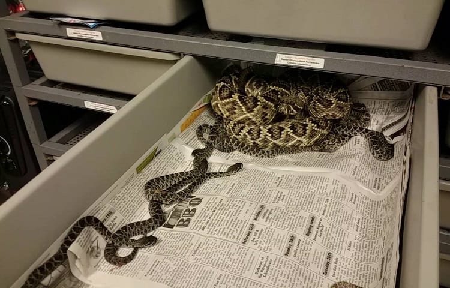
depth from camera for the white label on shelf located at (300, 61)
4 ft
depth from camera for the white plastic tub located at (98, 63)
5 ft
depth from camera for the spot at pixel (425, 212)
3 ft
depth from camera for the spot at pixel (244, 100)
5 ft
